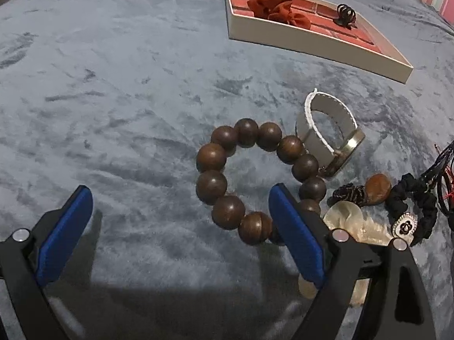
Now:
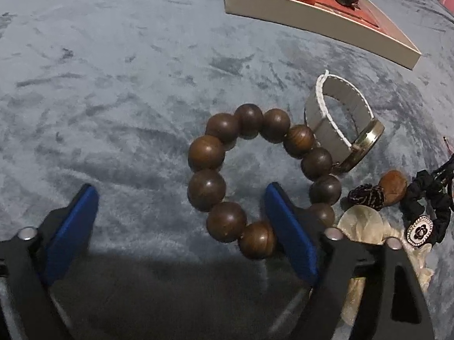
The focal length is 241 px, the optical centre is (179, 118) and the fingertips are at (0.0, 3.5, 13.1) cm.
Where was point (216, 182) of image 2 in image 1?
[220, 179]
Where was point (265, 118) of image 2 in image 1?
[260, 130]
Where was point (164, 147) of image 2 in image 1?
[177, 153]
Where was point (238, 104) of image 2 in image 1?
[238, 119]
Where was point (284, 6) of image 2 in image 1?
[281, 31]
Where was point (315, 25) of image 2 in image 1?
[310, 47]
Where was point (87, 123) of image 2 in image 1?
[111, 133]
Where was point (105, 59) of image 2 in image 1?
[124, 79]
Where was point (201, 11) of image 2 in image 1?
[206, 36]
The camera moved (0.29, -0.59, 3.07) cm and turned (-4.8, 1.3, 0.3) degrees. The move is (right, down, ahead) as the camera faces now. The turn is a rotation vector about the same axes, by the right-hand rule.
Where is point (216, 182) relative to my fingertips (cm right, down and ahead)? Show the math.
In image 1: (220, 179)
Lens distortion: small
Without the rotation = (220, 179) rotated by (4.8, -1.3, -0.3) degrees = (214, 158)
Shift in y = 158 - 182 = -24 px
Pixels from centre = 158 - 118 = 40 px
Depth = (focal length · move down - pixels from centre · move ahead) / shift = (241 · (-0.59) - 40 · 3.07) / (-24) = (-142.19 - 122.8) / (-24) = -264.99 / (-24) = 11.0 cm
Right of the camera = (x - centre x) · depth / focal length = (216 - 179) · 11.0 / 241 = 1.7 cm
Down from the camera = (y - centre y) · depth / focal length = (182 - 118) · 11.0 / 241 = 2.9 cm
Offset = (right, down, depth) - fingertips = (1.7, 2.9, 11.0) - (0.0, 3.5, 13.1) = (1.7, -0.6, -2.1) cm
Between the fingers? yes
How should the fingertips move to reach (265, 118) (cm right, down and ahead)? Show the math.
In image 1: (260, 130)
Lens distortion: small
Without the rotation = (260, 130) rotated by (4.8, -1.3, -0.3) degrees = (254, 109)
Shift in x = 254 - 265 = -11 px
Pixels from centre = 254 - 179 = 75 px
Depth = (focal length · move right - pixels from centre · move ahead) / shift = (241 · 0.29 - 75 · 3.07) / (-11) = (69.89 - 230.25) / (-11) = -160.36 / (-11) = 14.6 cm
Right of the camera ≈ 5.4 cm
Down from the camera ≈ 0.0 cm
Offset = (right, down, depth) - fingertips = (5.4, 0.0, 14.6) - (0.0, 3.5, 13.1) = (5.4, -3.5, 1.5) cm
Between the fingers? no
